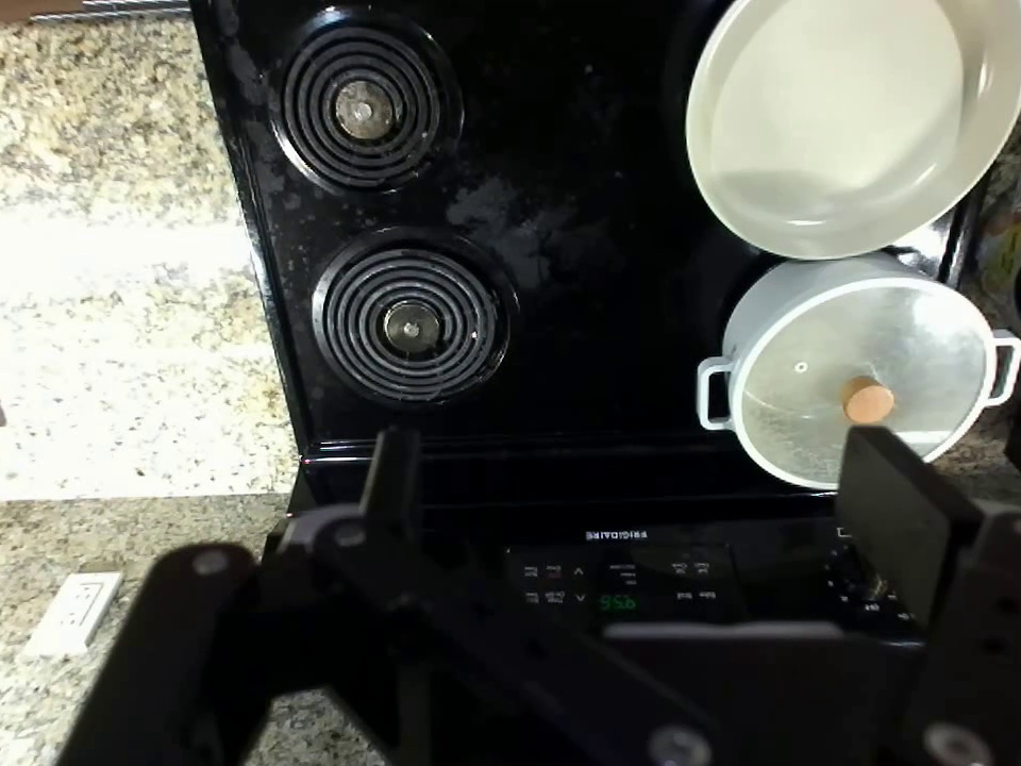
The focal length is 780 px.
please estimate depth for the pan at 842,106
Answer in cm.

roughly 64 cm

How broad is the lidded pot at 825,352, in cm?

roughly 24 cm

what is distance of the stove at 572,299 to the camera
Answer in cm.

roughly 74 cm

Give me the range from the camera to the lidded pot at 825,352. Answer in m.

roughly 0.71 m

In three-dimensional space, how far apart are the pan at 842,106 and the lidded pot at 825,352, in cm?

roughly 21 cm

